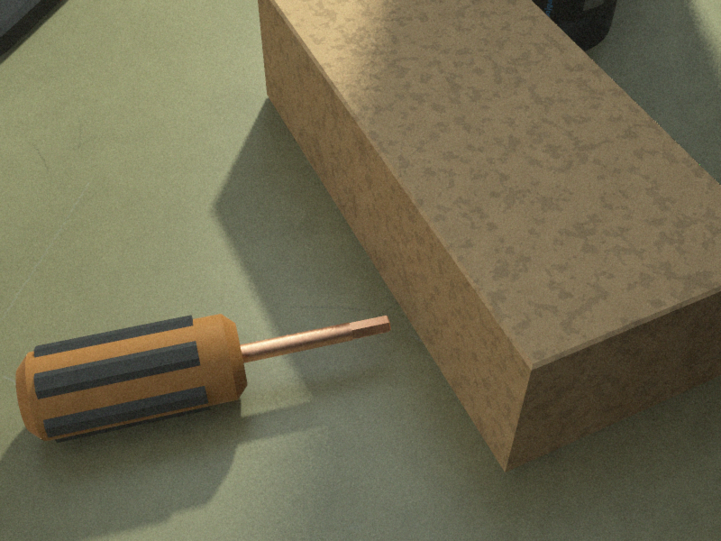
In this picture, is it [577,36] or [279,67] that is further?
[577,36]

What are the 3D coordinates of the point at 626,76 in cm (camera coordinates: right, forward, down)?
(9.2, 31.7, -6.7)

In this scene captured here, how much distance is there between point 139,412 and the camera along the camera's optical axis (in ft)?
0.704

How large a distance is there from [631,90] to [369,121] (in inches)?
4.78

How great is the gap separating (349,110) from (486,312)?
0.232 feet

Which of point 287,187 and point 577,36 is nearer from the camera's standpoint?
point 287,187

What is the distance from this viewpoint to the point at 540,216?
0.212m

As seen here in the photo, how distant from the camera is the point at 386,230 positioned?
24.1 centimetres

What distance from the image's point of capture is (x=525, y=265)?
0.202m

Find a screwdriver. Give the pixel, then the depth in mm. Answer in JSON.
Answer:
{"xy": [150, 372], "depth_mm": 213}

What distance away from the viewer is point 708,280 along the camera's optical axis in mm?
200

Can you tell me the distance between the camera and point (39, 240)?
0.878ft

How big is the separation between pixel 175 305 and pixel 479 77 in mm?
103

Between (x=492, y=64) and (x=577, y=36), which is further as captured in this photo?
(x=577, y=36)

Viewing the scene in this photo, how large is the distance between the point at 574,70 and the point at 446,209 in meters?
0.064

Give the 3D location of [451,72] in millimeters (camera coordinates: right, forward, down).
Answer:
(25, 246, -53)

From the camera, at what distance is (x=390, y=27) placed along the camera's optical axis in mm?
259

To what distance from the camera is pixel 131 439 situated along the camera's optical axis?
226mm
